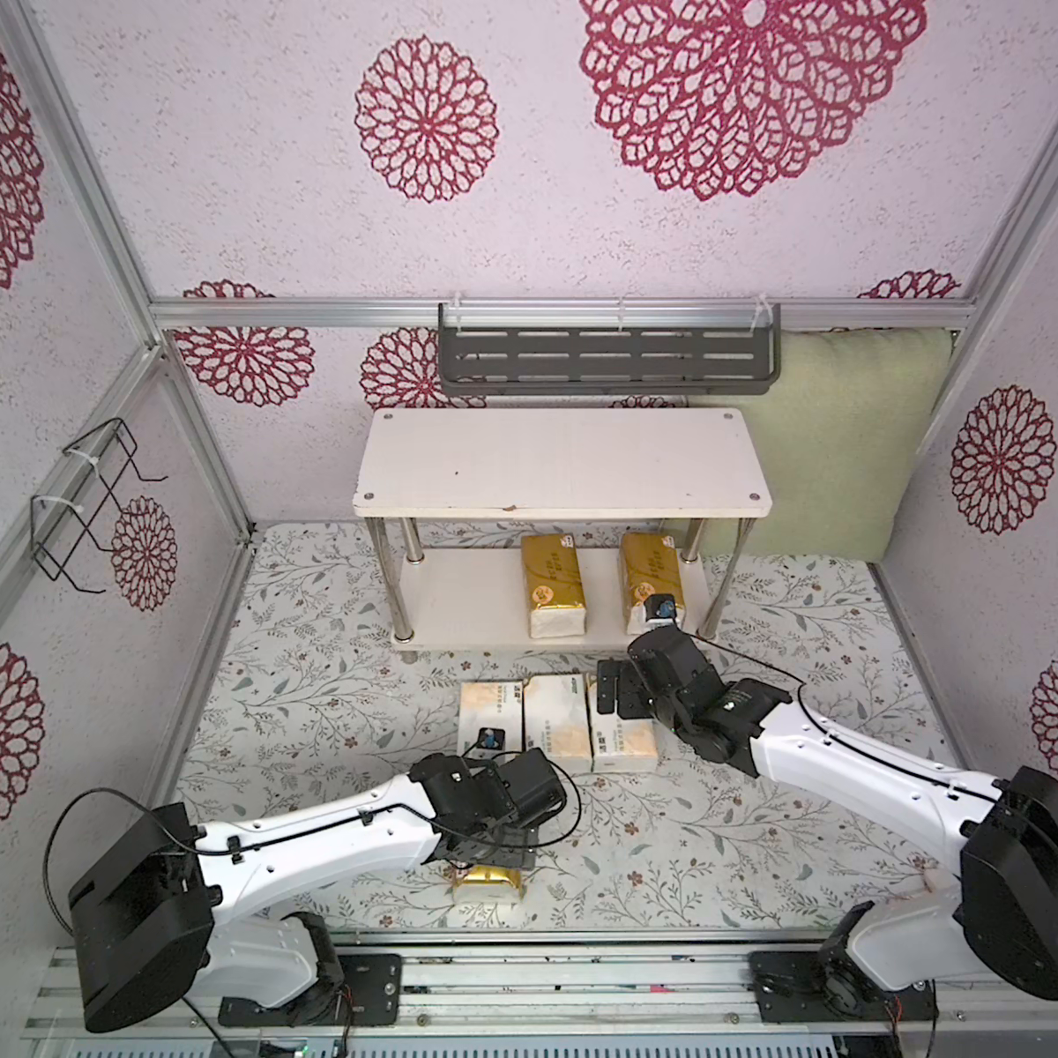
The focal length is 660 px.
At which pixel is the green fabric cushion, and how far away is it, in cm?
(840, 433), 99.9 cm
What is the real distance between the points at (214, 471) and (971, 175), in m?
1.207
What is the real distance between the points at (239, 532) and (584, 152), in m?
0.881
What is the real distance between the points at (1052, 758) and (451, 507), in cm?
83.4
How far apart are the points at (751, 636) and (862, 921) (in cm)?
49.5
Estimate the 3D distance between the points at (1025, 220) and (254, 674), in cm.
125.1
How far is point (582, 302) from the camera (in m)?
0.949
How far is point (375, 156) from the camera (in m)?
0.817
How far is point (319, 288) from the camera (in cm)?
94.5
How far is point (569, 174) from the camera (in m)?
0.834
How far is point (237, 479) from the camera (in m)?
1.206
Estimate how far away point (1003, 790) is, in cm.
45.9
